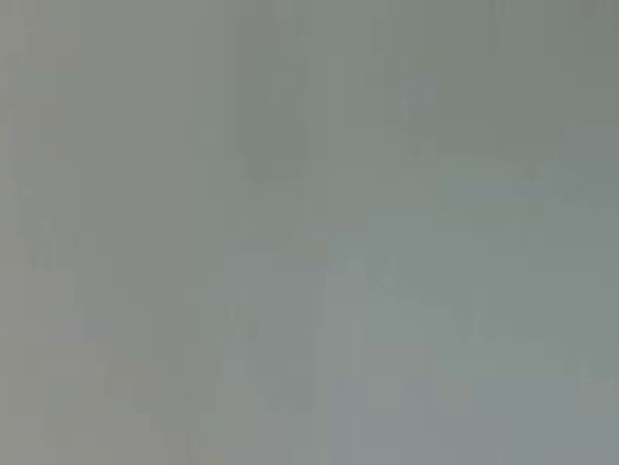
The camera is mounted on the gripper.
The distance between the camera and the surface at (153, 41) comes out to 21.9 centimetres.
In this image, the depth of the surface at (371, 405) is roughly 24.1 centimetres.
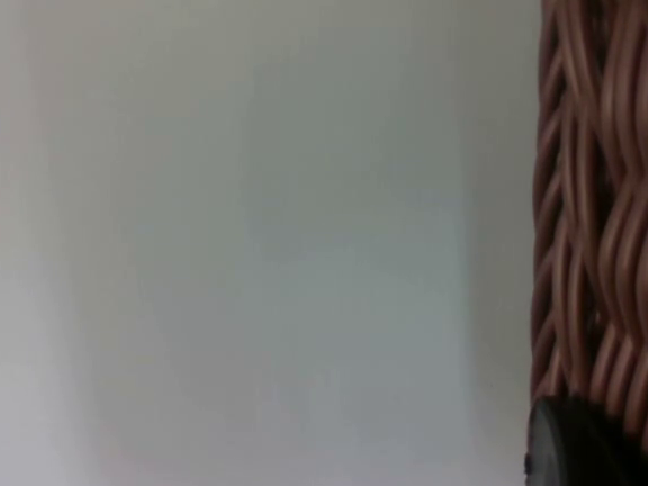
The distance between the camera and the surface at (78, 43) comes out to 20.4 centimetres.
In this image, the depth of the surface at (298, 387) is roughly 24.2 centimetres.
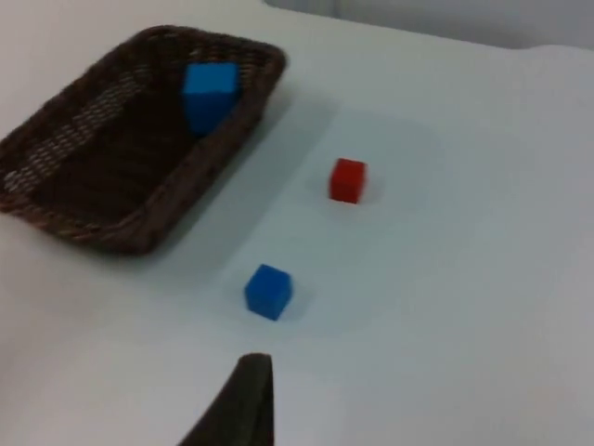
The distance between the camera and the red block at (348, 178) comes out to 54.1 centimetres.
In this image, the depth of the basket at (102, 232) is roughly 45.2 centimetres.
